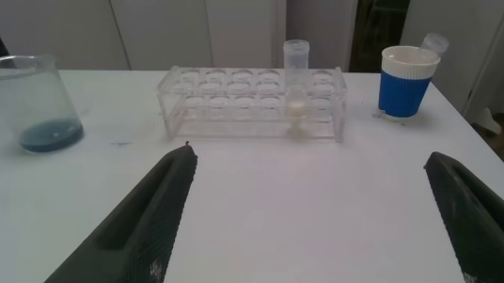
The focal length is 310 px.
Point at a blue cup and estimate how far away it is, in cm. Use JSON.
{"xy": [410, 62], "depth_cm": 43.5}
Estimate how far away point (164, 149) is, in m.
0.400
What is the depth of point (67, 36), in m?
1.224
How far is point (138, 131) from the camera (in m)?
0.435
